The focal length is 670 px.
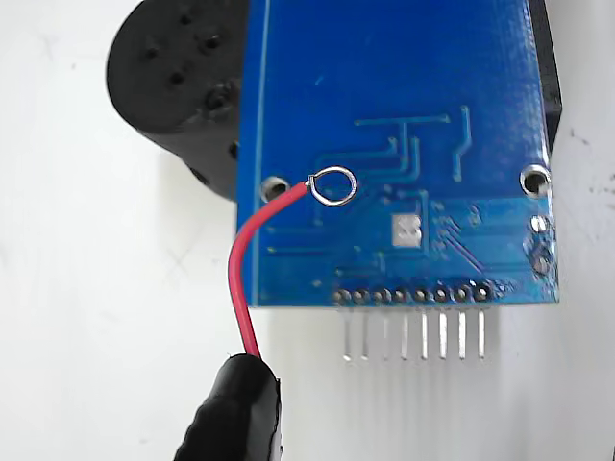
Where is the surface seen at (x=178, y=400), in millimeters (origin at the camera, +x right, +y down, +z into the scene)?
(-59, 67, 252)

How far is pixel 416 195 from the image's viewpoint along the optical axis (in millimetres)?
175

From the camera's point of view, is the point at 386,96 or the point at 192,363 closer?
the point at 386,96

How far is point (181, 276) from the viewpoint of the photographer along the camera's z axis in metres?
0.27

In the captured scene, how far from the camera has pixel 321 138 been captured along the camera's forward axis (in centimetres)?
18.4

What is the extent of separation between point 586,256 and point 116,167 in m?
0.20

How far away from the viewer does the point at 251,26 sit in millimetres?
198

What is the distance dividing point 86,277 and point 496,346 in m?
0.17

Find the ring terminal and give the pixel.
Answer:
(332, 185)

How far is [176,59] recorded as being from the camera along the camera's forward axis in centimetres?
20.9

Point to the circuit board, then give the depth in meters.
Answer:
[404, 97], 0.183 meters

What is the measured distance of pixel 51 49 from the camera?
31.8 cm

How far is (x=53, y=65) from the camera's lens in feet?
1.03

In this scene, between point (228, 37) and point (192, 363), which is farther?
point (192, 363)

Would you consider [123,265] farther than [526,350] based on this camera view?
Yes

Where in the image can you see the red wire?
[240, 279]

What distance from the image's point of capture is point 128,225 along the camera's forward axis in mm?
277

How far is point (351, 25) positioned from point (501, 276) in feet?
0.29

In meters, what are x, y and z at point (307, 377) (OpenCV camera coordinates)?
(-0.007, 0.054, 0.242)

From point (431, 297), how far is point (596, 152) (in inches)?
4.60
